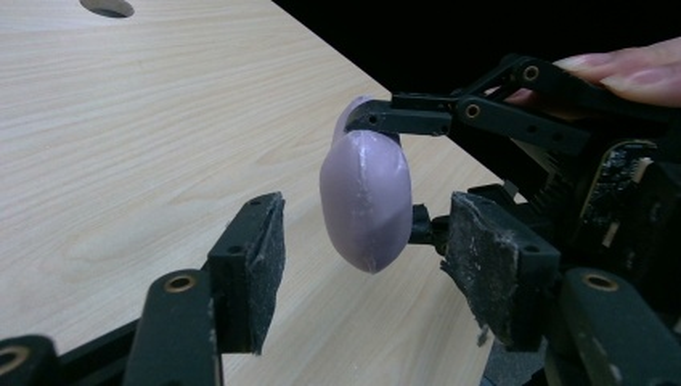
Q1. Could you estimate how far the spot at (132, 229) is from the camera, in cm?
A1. The camera is 23.7 cm from the spot at (132, 229).

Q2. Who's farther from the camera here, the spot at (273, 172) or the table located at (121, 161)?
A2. My answer is the spot at (273, 172).

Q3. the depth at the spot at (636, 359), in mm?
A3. About 48 mm from the camera.

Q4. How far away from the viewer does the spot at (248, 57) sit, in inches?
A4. I'd estimate 17.3 in.

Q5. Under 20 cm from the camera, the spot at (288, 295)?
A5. no

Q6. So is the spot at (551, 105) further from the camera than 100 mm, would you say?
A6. yes

